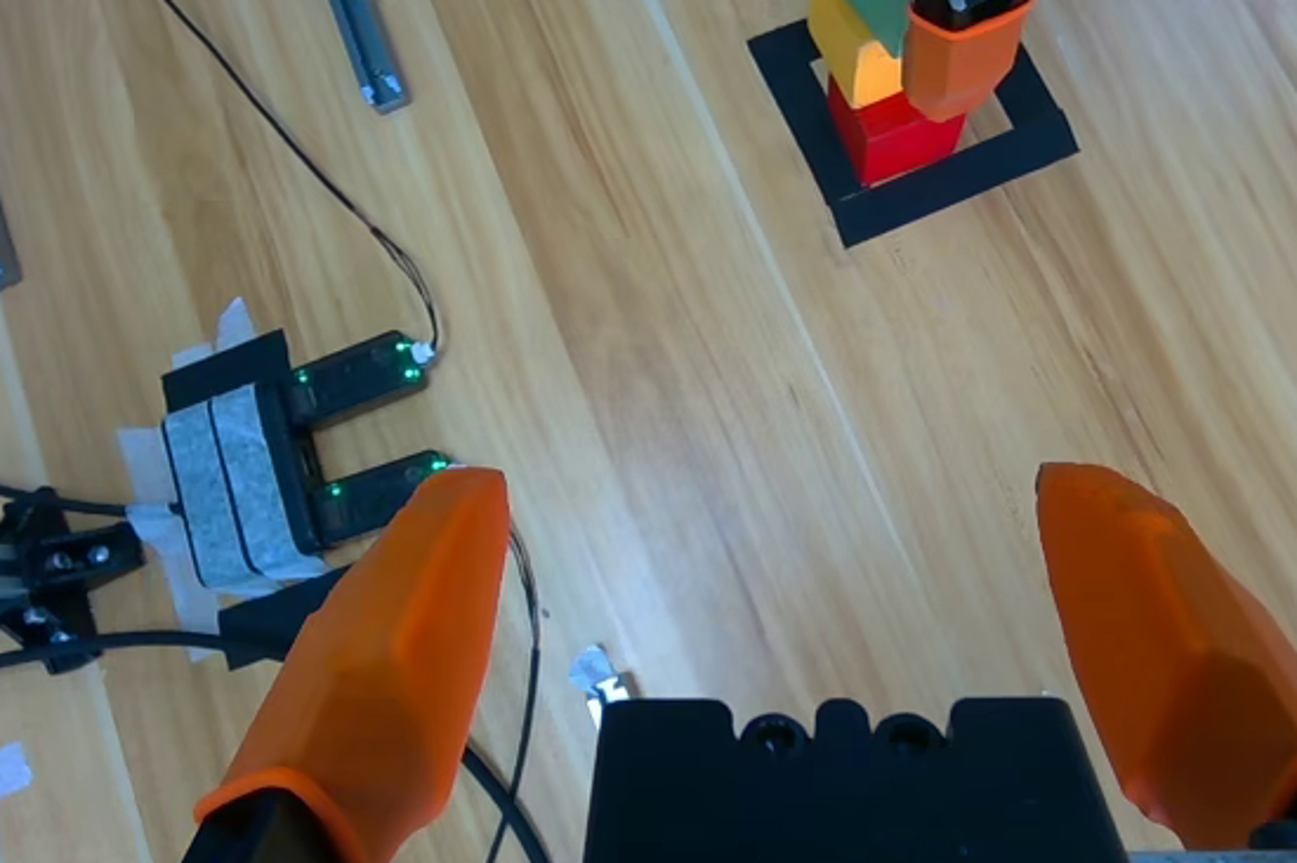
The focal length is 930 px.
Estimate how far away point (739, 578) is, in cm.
35.4
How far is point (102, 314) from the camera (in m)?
0.393
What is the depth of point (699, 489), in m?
0.361
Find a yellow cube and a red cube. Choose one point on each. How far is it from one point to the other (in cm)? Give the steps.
Yellow cube: pixel (861, 62), depth ≈ 30.7 cm
Red cube: pixel (892, 142), depth ≈ 34.4 cm
Difference across the image ≈ 2.2 cm
Depth difference = 34.4 − 30.7 = 3.7 cm
Straight-line distance = √(difference across the image² + depth difference²) = √(2.2² + 3.7²) = 4.3 cm
